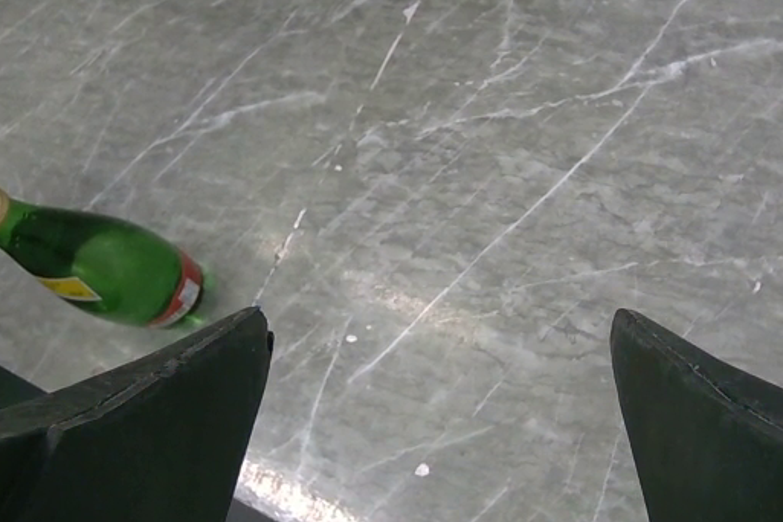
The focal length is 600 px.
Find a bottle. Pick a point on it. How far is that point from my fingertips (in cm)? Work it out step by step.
Where the fingertips would meet: at (437, 324), depth ≈ 14.9 cm
Bottle: at (109, 267), depth ≈ 37.5 cm
Ahead = object depth - fingertip depth = 37.5 - 14.9 = 22.6 cm
Right of the fingertips ≈ -21.5 cm
Down from the fingertips ≈ -0.7 cm
Distance = √(ahead² + right² + down²) = √(22.6² + (-21.5)² + (-0.7)²) = 31.2 cm
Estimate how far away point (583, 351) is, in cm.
41.8
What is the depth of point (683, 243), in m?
0.434
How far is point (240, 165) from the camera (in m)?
0.506
